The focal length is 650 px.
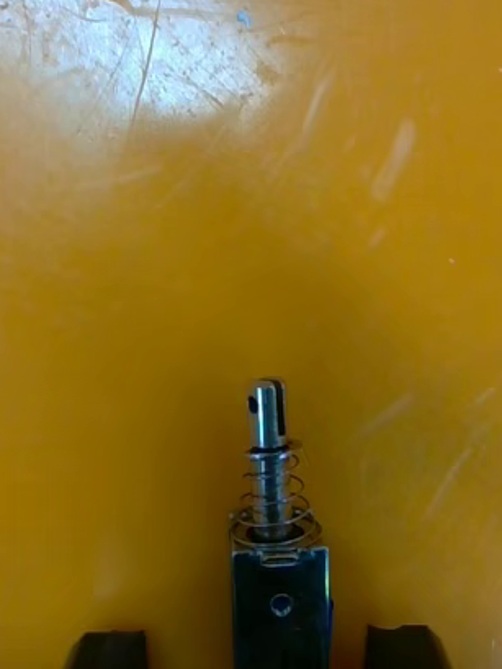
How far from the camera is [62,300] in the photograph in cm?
9.2

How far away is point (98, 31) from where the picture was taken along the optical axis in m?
0.087

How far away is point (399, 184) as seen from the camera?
95 millimetres

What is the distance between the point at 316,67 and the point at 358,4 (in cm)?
1.1

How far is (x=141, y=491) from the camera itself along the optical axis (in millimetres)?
98

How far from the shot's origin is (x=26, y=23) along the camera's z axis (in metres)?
0.086

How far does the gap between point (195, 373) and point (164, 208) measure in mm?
24

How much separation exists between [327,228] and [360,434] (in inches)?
1.27

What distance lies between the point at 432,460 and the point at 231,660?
4.6 cm

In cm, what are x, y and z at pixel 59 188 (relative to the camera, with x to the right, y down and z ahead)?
(-2.7, -2.0, 9.0)

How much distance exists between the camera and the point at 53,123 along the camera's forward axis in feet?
0.291

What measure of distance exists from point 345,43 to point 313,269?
3.2 cm

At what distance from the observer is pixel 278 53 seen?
0.296 ft

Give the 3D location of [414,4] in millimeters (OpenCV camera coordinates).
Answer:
(23, -47, 91)

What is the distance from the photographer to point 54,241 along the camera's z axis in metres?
0.091

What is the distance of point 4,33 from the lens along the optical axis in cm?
8.6

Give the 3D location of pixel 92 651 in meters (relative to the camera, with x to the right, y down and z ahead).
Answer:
(-0.023, 0.047, 0.093)

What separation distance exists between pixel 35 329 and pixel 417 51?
6.8cm
